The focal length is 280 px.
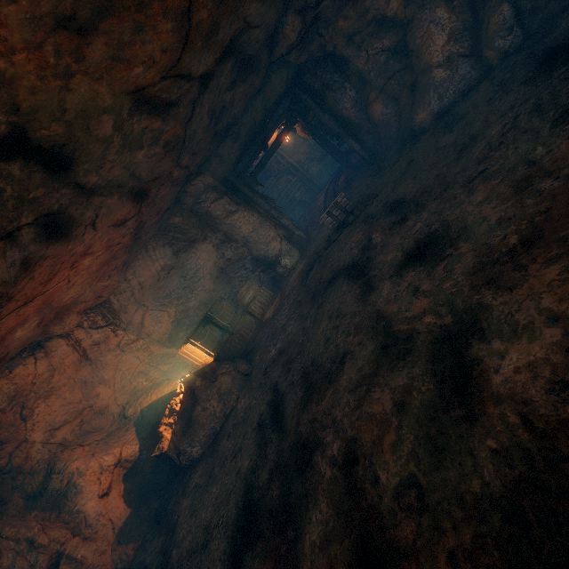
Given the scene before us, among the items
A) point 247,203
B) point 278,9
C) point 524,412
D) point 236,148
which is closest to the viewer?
point 524,412

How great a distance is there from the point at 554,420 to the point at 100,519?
9.53 meters

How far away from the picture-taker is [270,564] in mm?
3312

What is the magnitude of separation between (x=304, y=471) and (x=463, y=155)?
6155 millimetres

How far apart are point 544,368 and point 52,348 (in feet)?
34.9

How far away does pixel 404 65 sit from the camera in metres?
8.69

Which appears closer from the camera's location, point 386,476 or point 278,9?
point 386,476

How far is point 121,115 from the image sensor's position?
13.4 ft

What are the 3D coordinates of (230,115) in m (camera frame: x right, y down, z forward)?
(-1.64, -5.15, 8.66)

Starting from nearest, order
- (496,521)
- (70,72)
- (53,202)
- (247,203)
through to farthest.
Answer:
(496,521) → (70,72) → (53,202) → (247,203)

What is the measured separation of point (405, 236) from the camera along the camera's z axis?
540cm

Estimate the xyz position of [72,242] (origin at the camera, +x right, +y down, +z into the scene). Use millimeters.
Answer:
(-4024, -801, 5398)

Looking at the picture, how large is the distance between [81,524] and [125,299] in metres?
6.54

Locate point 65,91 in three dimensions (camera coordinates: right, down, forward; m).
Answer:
(-2.44, -2.15, 3.17)

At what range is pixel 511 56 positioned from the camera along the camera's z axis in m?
6.56

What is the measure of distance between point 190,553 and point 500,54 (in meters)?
12.1

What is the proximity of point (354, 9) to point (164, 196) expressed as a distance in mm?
7390

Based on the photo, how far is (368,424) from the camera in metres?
3.22

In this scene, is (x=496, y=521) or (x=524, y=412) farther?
(x=524, y=412)

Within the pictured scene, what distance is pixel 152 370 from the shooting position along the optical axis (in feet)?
36.3

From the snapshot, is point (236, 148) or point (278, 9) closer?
point (278, 9)

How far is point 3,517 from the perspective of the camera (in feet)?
20.7

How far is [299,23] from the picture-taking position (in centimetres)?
777
